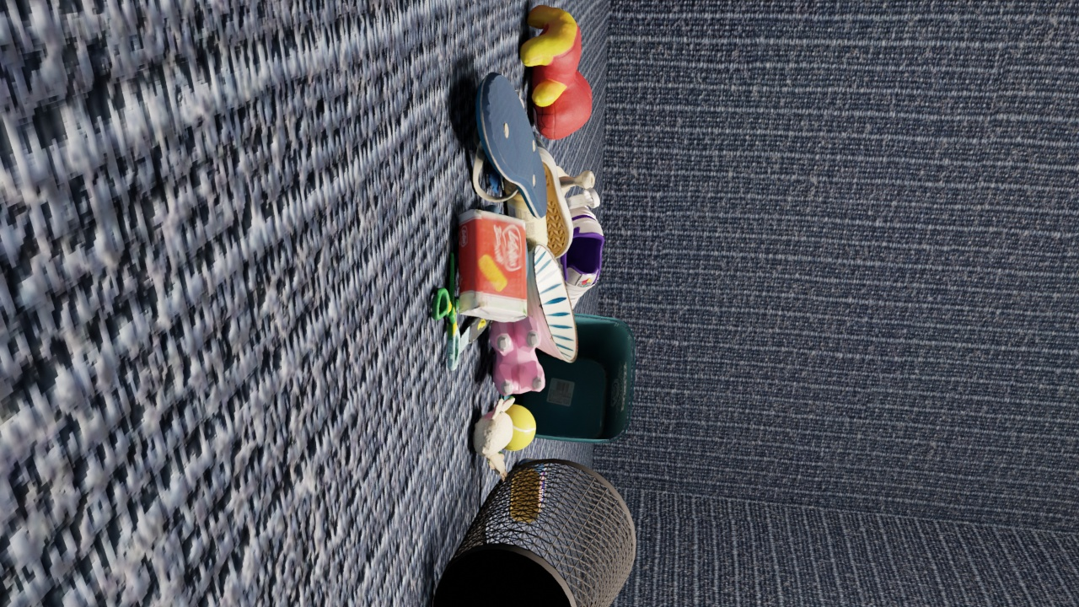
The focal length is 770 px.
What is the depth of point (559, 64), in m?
1.168
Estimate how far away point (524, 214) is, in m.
1.102
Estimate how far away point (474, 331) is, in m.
0.941
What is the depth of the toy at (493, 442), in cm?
100.6
